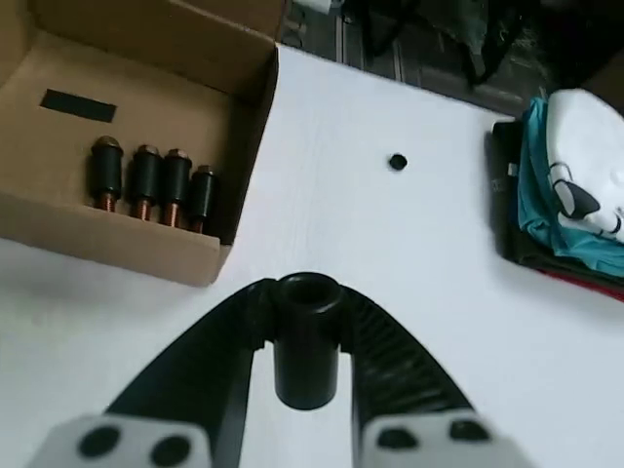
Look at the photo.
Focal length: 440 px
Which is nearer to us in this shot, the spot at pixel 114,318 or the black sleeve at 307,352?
The black sleeve at 307,352.
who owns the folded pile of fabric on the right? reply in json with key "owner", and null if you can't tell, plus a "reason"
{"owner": null, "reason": "the photo doesn't show who it belongs to"}
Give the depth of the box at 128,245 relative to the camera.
Roughly 25.6 centimeters.
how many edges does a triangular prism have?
nine edges
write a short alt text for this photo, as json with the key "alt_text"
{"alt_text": "a gripper holding a black cylinder over a white table, with an open box of similar dark parts and a stack of folded fabric nearby"}
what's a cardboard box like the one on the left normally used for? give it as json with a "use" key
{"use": "storing, packing or shipping things"}
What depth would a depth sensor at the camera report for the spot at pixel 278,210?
Roughly 35.1 centimeters.
